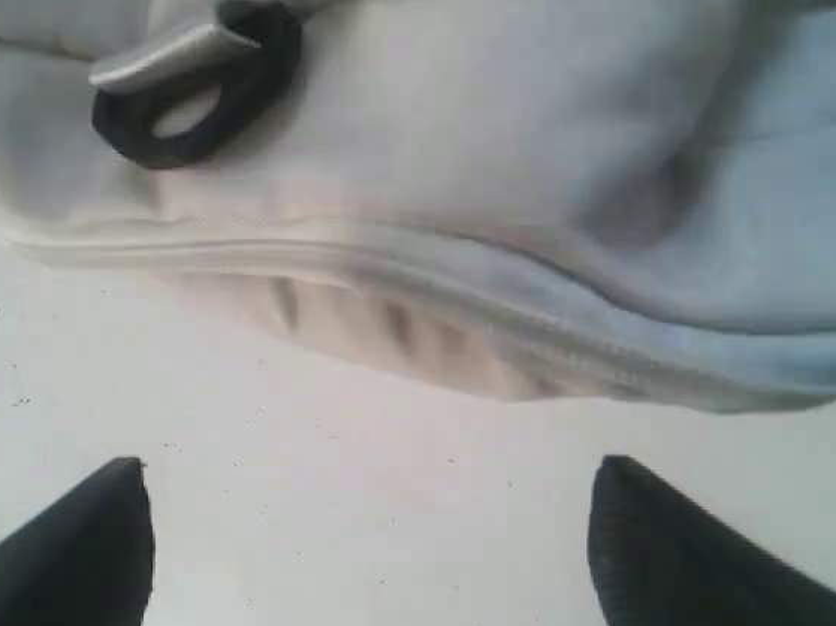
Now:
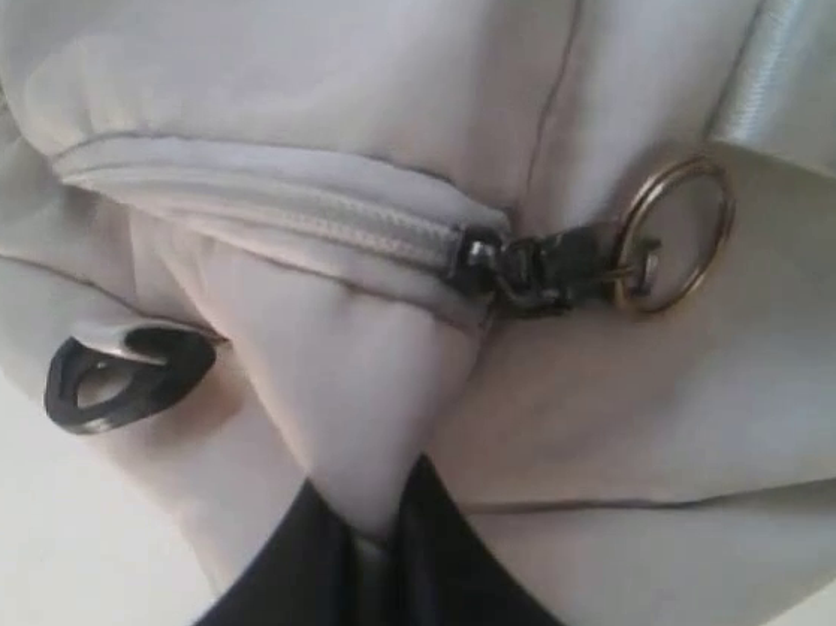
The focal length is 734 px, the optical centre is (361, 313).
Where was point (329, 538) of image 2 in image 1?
on the gripper
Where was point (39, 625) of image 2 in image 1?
out of view
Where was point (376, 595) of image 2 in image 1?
on the gripper
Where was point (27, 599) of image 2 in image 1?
out of view
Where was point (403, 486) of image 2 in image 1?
on the gripper
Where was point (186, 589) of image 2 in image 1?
out of view
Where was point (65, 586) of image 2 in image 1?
out of view
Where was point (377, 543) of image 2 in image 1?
on the gripper
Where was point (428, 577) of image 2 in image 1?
on the gripper
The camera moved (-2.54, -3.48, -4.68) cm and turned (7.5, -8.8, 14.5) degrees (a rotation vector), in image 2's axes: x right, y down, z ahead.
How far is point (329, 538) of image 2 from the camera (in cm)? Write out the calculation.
In image 1: it moves with the camera, so can't triangulate
Depth by eye ≈ 8.9 cm
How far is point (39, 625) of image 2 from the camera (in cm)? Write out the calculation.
In image 1: out of view, so can't triangulate
Depth by eye ≈ 46.5 cm
